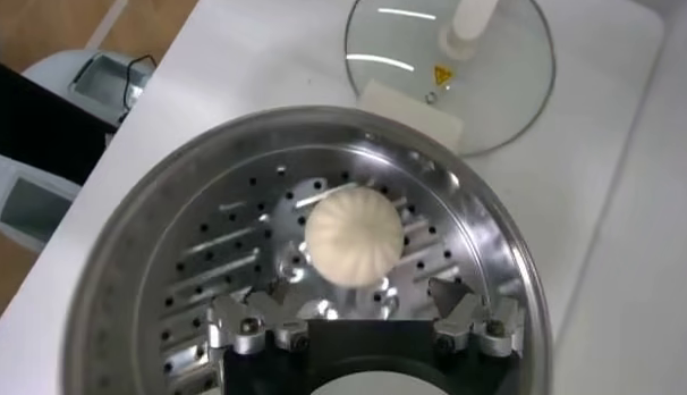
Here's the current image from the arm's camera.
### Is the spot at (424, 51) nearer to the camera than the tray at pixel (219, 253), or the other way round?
The tray at pixel (219, 253).

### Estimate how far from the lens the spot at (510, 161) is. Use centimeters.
47.6 centimeters.

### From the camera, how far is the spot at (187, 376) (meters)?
I'd say 0.284 meters.

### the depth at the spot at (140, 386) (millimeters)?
Its depth is about 275 millimeters.

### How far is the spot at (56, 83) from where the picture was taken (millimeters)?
I'd say 985 millimeters.

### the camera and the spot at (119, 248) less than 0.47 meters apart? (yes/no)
Yes.

